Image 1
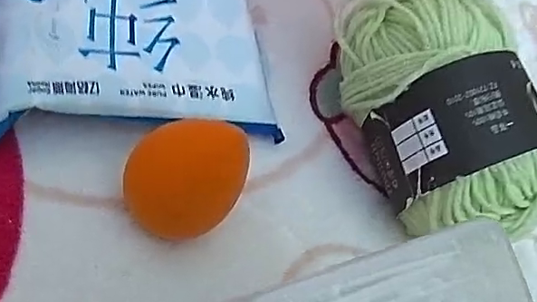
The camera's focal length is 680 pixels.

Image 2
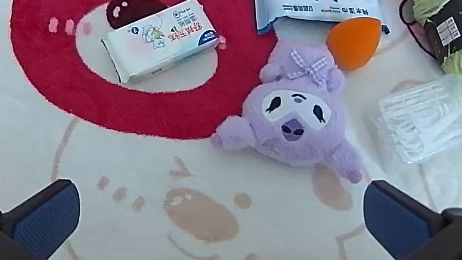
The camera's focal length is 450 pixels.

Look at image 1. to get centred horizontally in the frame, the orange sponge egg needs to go right.
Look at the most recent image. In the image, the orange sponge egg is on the right.
